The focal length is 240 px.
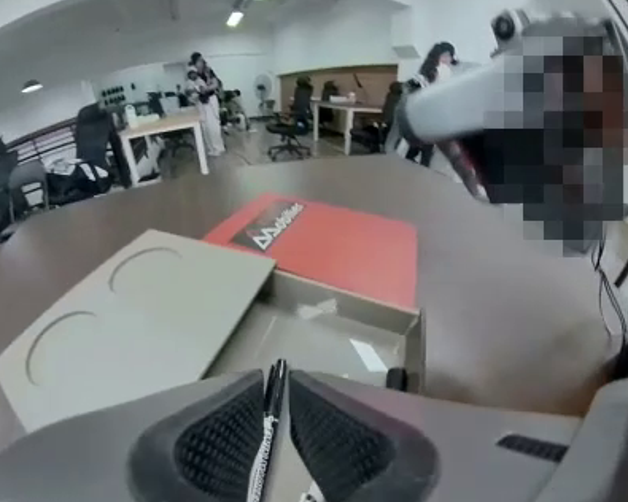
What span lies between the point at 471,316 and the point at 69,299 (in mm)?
438

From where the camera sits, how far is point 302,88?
3.03 m

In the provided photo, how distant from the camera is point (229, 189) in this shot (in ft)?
1.65

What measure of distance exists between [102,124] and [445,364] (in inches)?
105.58

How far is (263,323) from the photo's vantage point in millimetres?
228

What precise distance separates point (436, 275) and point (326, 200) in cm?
25.0

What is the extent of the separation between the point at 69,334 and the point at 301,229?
28.1 centimetres

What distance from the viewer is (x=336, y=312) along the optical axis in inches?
9.42

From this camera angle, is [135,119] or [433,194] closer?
[433,194]

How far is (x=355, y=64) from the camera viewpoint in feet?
11.70

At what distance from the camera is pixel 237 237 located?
0.29m

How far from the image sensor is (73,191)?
1.33 metres

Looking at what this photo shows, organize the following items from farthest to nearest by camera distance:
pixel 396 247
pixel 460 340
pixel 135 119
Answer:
pixel 135 119
pixel 396 247
pixel 460 340

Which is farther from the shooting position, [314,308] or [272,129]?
[272,129]

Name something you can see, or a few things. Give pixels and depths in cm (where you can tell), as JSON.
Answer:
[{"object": "thin black pen", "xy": [267, 432]}, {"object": "white pen", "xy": [263, 464]}, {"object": "box", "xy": [325, 350], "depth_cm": 21.2}]

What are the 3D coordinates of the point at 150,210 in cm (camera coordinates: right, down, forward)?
(-33.4, -8.6, 42.0)

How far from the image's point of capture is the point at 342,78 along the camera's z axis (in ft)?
12.98

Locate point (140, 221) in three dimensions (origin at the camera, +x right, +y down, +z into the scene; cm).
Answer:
(-32.8, -5.9, 38.3)
